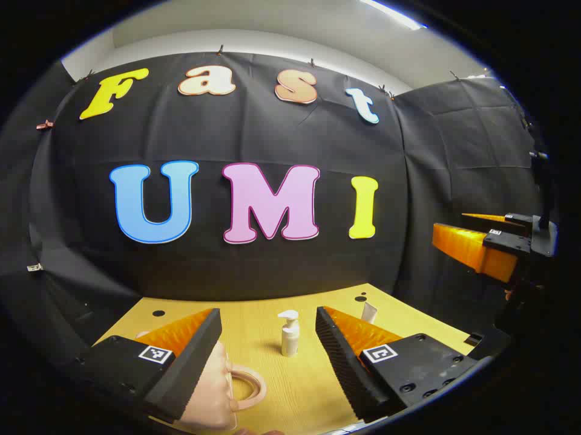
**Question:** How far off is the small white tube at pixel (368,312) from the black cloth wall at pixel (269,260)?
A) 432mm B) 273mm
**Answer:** A

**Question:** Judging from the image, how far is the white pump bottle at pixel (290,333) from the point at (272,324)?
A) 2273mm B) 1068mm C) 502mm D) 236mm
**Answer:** D

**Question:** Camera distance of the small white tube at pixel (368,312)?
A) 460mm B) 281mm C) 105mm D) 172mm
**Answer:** A

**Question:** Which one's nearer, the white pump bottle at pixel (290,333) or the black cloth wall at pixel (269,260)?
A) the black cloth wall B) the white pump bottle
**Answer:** B

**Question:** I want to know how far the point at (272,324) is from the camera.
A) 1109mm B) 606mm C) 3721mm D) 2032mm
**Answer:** B

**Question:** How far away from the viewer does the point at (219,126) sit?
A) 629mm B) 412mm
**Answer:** A

